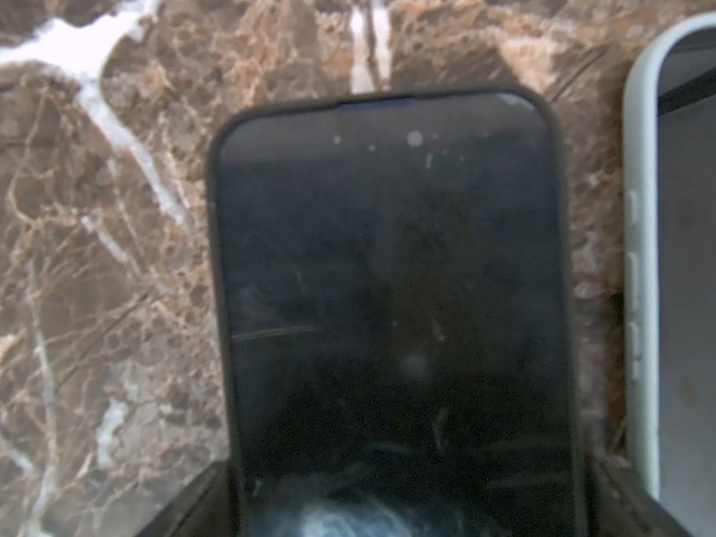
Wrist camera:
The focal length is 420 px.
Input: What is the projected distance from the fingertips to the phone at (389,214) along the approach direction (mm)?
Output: 18 mm.
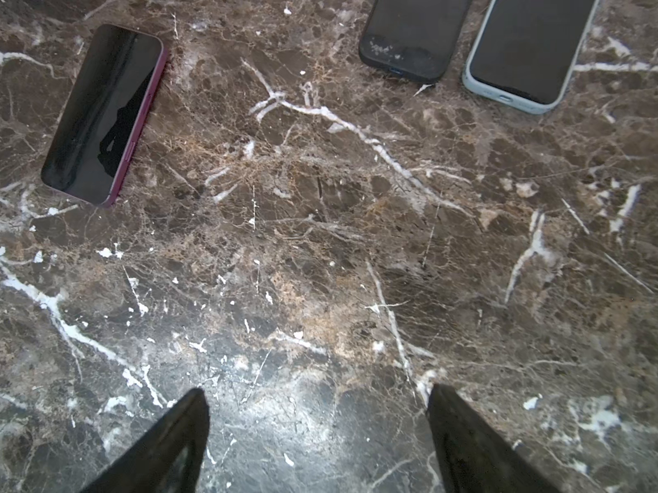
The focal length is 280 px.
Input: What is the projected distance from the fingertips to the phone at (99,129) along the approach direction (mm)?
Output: 195 mm.
